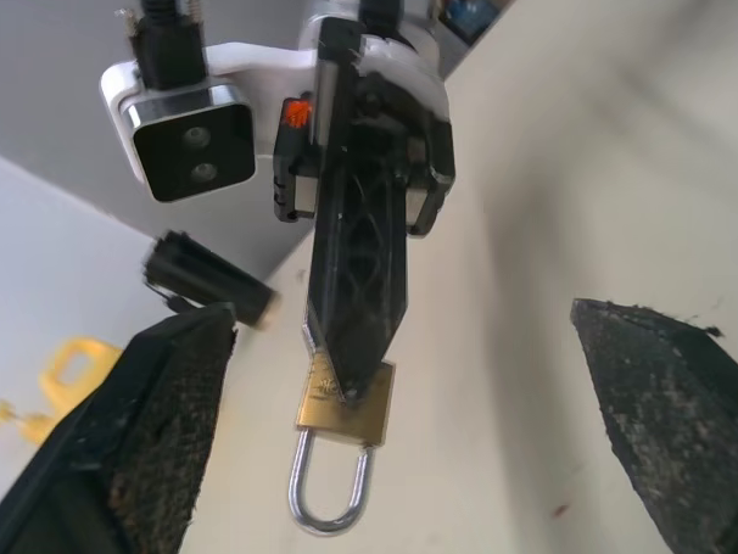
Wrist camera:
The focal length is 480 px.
1. Is it the case that the spot at pixel x=465, y=287 is closer to the camera than the spot at pixel x=694, y=145?
(A) No (B) Yes
A
2. Taking depth into account, what's the distance between the spot at pixel x=194, y=296 and the spot at pixel x=465, y=287?
(A) 42.6 centimeters (B) 73.4 centimeters
A
3. Who's farther from the camera here, the spot at pixel x=188, y=397 or the spot at pixel x=380, y=16?
(A) the spot at pixel x=188, y=397 (B) the spot at pixel x=380, y=16
B
4. What is the direct line distance between the spot at pixel x=188, y=397 and the spot at pixel x=694, y=145?
(A) 22.0 centimeters (B) 15.0 centimeters
A
5. Compare the depth of the spot at pixel x=194, y=296 and the spot at pixel x=686, y=371; which is closer to the camera?
(A) the spot at pixel x=686, y=371 (B) the spot at pixel x=194, y=296
A
6. Where along the depth axis is the spot at pixel x=650, y=83, counting from the camera?
(A) 24.4 centimeters (B) 10.0 centimeters (C) 15.6 centimeters (D) 6.4 centimeters
A
